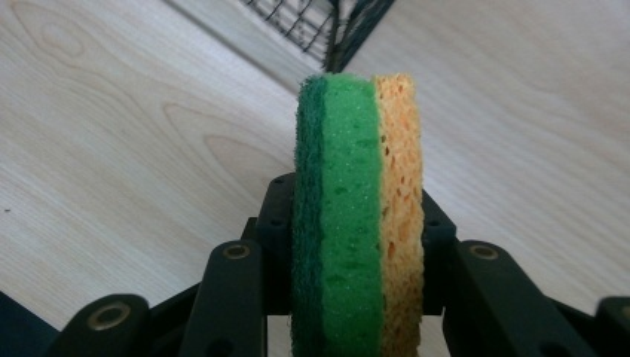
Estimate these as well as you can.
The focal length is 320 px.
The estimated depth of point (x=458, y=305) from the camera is 68 millimeters.
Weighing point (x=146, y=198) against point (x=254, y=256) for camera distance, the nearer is point (x=254, y=256).
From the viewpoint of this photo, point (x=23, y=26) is 176 millimeters away.
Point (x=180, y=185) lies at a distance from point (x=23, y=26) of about 123 millimeters.
